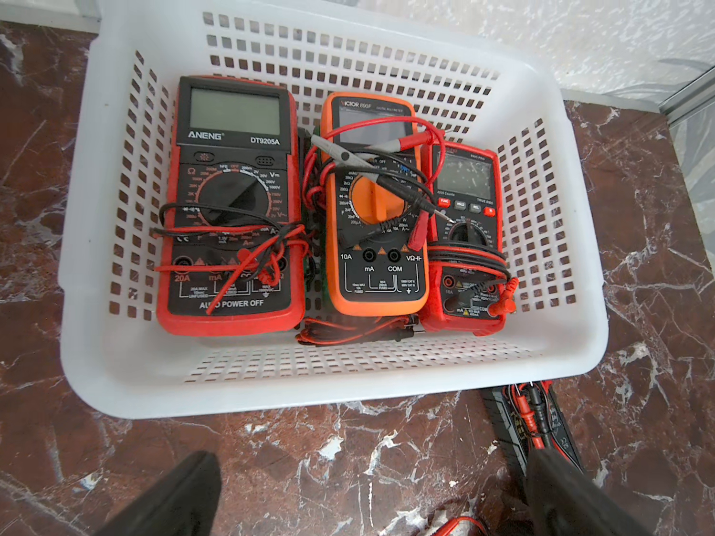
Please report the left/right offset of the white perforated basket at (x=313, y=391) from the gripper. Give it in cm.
Left 3.3 centimetres
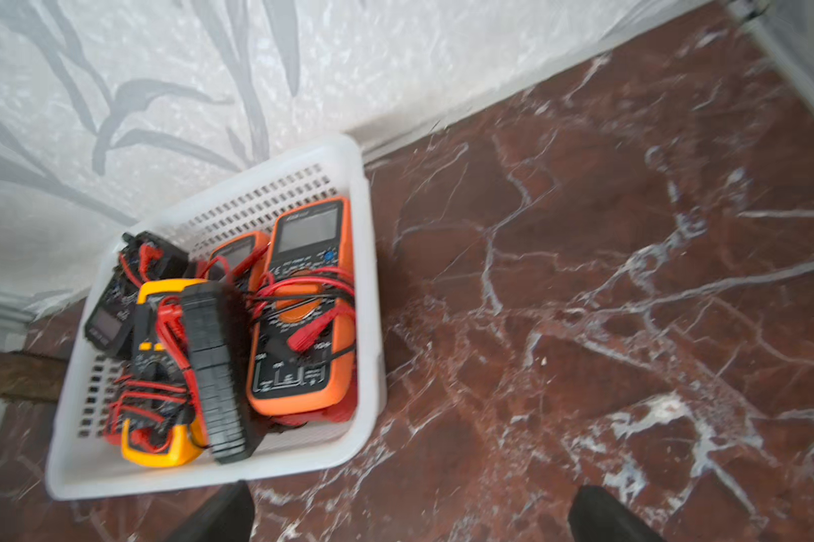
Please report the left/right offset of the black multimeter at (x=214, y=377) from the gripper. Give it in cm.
Left 13.4 centimetres
